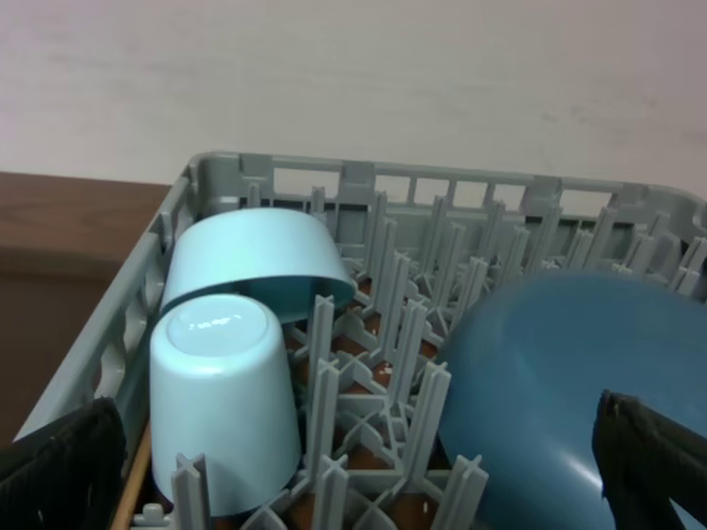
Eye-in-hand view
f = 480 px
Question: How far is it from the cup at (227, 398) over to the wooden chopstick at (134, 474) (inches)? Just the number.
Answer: 3

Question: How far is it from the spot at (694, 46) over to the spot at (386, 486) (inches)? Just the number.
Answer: 24

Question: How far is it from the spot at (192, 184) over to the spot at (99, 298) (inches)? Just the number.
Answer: 5

